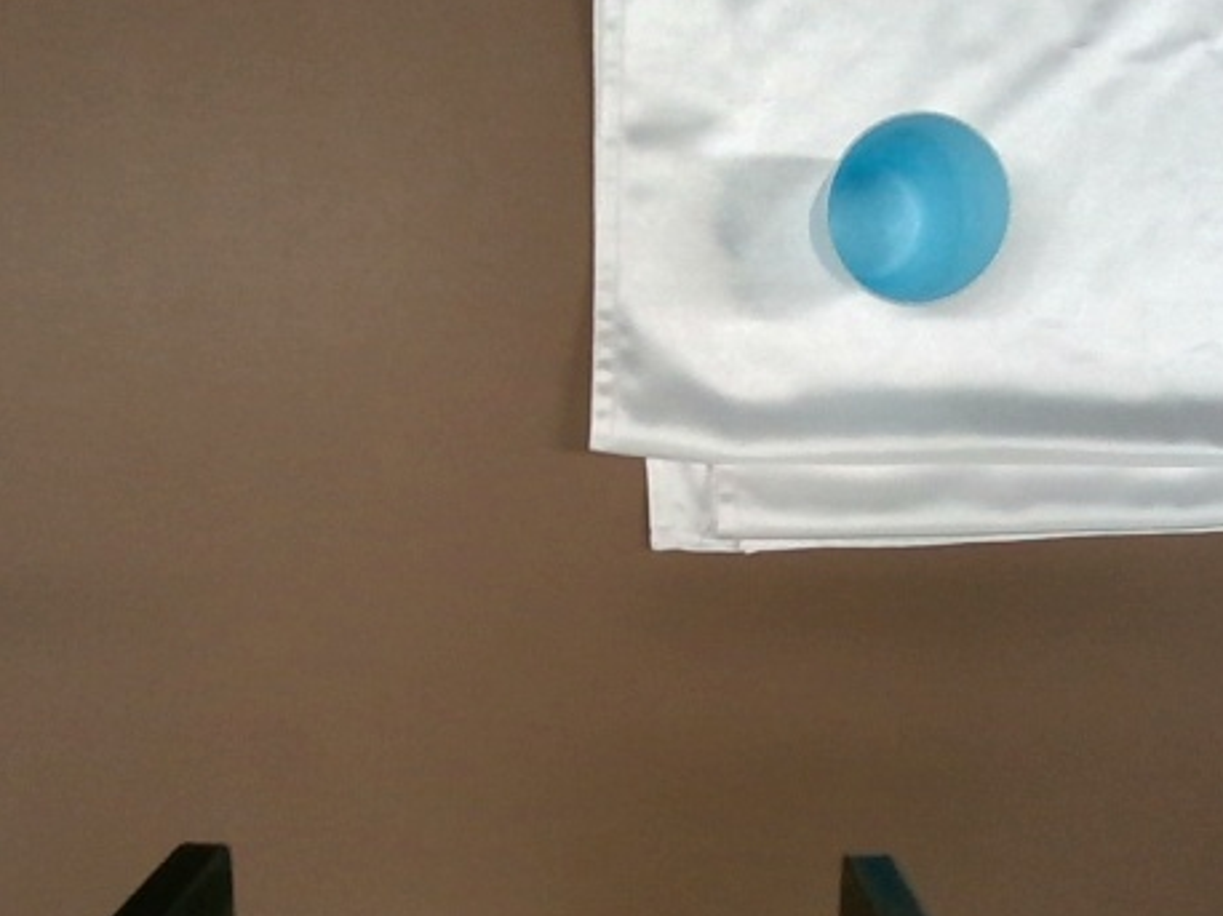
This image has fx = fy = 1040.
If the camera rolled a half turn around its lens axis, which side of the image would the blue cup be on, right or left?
left
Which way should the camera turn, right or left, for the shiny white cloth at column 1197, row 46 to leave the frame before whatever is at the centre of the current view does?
left
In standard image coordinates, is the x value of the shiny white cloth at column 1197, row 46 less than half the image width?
no
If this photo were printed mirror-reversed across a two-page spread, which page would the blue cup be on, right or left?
left
